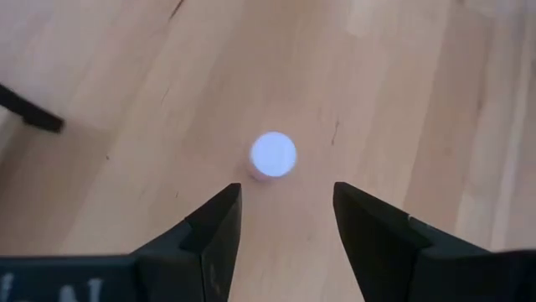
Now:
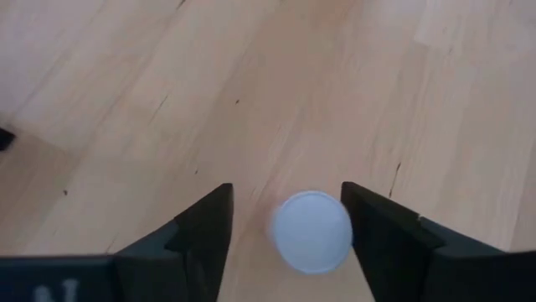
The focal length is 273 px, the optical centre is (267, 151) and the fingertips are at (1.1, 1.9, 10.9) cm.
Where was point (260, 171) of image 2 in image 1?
[243, 134]
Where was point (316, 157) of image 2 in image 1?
[281, 120]
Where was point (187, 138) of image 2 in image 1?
[188, 116]
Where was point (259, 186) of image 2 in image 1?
[243, 142]
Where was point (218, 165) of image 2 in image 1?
[213, 133]
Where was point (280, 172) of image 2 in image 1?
[258, 132]
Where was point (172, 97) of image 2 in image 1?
[173, 86]
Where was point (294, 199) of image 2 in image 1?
[265, 138]
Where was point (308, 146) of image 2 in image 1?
[276, 113]
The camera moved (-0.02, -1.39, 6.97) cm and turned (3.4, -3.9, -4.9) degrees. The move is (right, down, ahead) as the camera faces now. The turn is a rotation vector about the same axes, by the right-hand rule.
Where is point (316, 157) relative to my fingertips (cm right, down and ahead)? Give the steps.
In image 1: (281, 120)
Lens distortion: small
With the camera's turn undone = (281, 120) rotated by (-3.4, 3.9, 4.9) degrees = (302, 138)
Shift in y = 138 - 157 = -19 px
Pixels from centre = 138 - 151 = -13 px
Depth = (focal length * move down - pixels from centre * move ahead) / shift = (273 * (-1.39) - (-13) * 6.97) / (-19) = (-379.47 - (-90.61)) / (-19) = -288.86 / (-19) = 15.2 cm
Right of the camera = (x - centre x) * depth / focal length = (316 - 267) * 15.2 / 273 = 2.7 cm
Down from the camera = (y - centre y) * depth / focal length = (157 - 151) * 15.2 / 273 = 0.3 cm
Offset = (right, down, depth) - fingertips = (2.7, 0.3, 15.2) - (1.1, 1.9, 10.9) = (1.6, -1.6, 4.3) cm
Is that point where the fingertips would close? no
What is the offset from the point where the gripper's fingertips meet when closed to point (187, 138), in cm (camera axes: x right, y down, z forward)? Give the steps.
In image 1: (188, 116)
Lens distortion: small
With the camera's turn undone = (188, 116) rotated by (-3.4, 3.9, 4.9) degrees = (211, 127)
Shift in x = 211 - 187 = 24 px
Pixels from centre = 211 - 267 = -56 px
Depth = (focal length * move right - pixels from centre * move ahead) / shift = (273 * (-0.02) - (-56) * 6.97) / 24 = (-5.46 - (-390.32)) / 24 = 384.86 / 24 = 16.0 cm
Right of the camera = (x - centre x) * depth / focal length = (187 - 267) * 16.0 / 273 = -4.7 cm
Down from the camera = (y - centre y) * depth / focal length = (138 - 151) * 16.0 / 273 = -0.8 cm
Offset = (right, down, depth) - fingertips = (-4.7, -0.8, 16.0) - (1.1, 1.9, 10.9) = (-5.8, -2.7, 5.1) cm
Is that point where the fingertips would close? no
